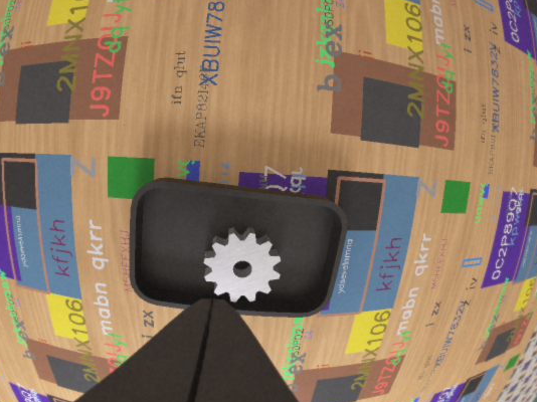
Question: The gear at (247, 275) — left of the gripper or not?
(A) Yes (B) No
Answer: (B) No

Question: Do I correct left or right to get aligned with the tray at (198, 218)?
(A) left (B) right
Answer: (A) left

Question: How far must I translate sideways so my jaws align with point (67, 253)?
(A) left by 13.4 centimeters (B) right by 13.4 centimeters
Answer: (A) left by 13.4 centimeters

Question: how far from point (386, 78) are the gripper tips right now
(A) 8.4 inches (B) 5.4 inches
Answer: (A) 8.4 inches

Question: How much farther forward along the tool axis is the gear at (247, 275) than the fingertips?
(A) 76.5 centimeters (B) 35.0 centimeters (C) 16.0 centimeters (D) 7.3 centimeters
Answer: (D) 7.3 centimeters

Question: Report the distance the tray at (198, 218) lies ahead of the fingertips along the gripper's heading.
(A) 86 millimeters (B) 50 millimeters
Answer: (A) 86 millimeters

